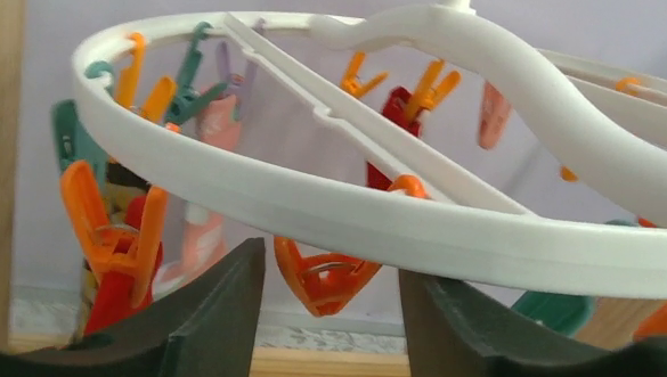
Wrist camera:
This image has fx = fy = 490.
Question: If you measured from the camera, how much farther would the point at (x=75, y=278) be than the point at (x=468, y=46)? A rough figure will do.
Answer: About 38 centimetres.

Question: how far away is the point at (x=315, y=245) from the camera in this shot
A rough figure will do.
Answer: About 12 centimetres.

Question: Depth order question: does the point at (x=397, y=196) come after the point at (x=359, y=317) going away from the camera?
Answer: No.

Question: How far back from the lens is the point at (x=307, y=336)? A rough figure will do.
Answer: About 69 centimetres.

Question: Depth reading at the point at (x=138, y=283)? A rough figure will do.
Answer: About 16 centimetres.

